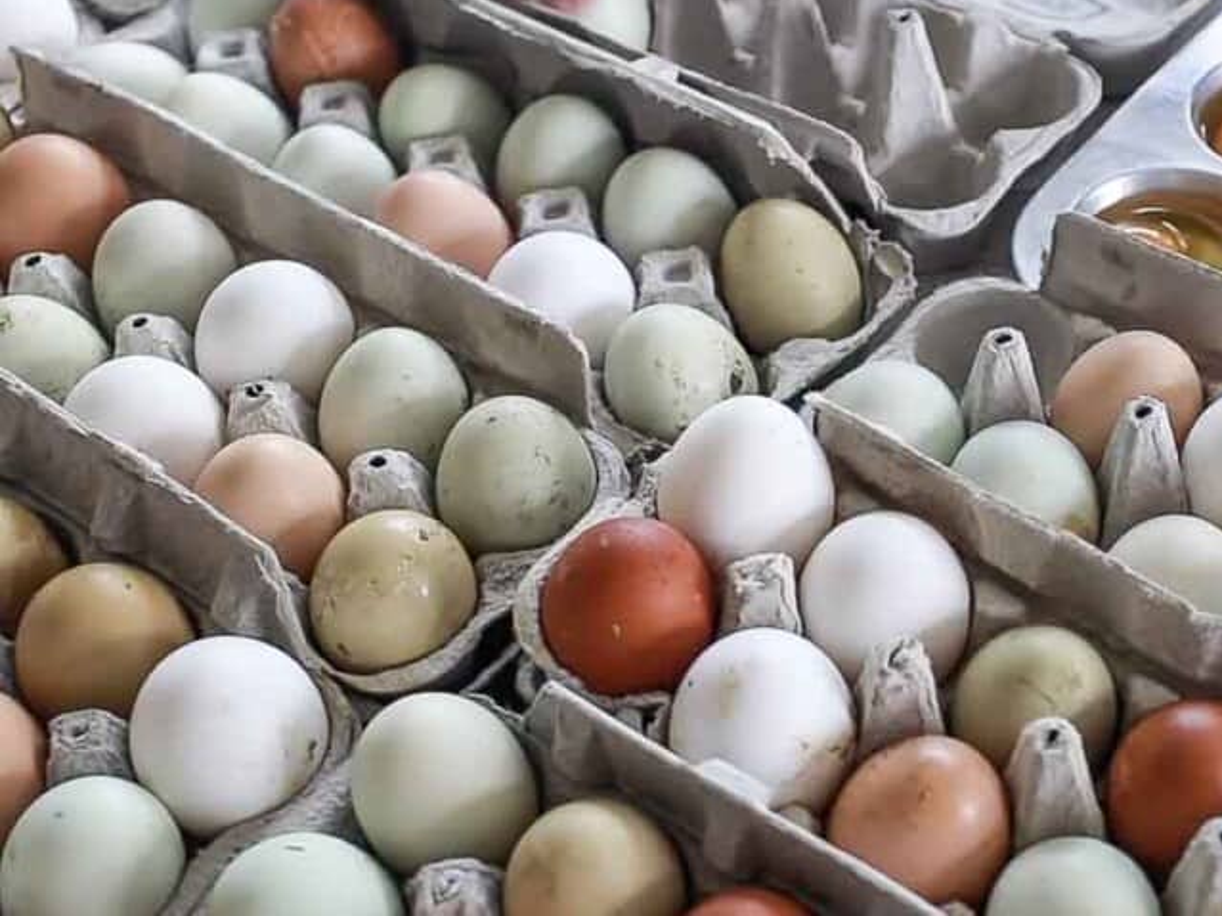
spatial distance the tan egg near x=96, y=639 to the egg near x=226, y=733 (m) = 0.054
the spot at pixel x=1200, y=81/the tan egg near x=96, y=639 closer to camera = tan egg near x=96, y=639
the spot at pixel x=1129, y=75 farther than the egg near x=226, y=733 by (m) = 0.270
the raw egg near x=926, y=819 depth (m) = 0.761
